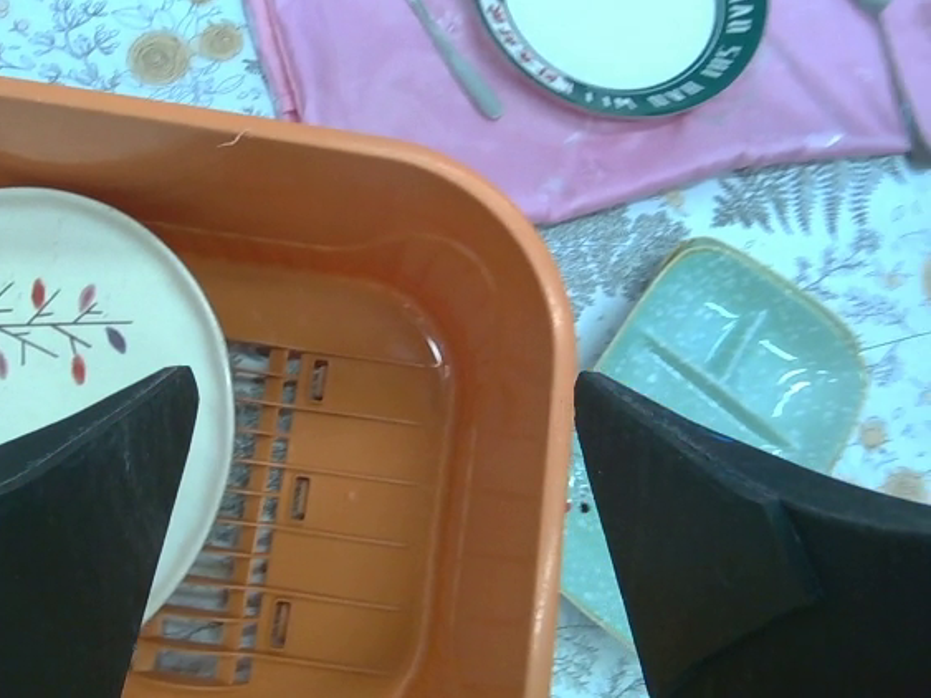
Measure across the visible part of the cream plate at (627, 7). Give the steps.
Real size ≈ 19.0 cm
Edge pixels: (480, 10), (766, 10)
Apparent size = 766 - 480 = 286 px
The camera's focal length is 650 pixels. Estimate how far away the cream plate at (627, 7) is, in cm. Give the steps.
Distance = focal length * real size / apparent size = 650 * 19.0 / 286 = 43.2 cm
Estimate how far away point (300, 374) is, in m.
0.358
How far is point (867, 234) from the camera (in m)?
0.420
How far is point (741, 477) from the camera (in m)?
0.085
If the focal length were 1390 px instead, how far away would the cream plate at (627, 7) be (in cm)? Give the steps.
Distance = focal length * real size / apparent size = 1390 * 19.0 / 286 = 92.3 cm
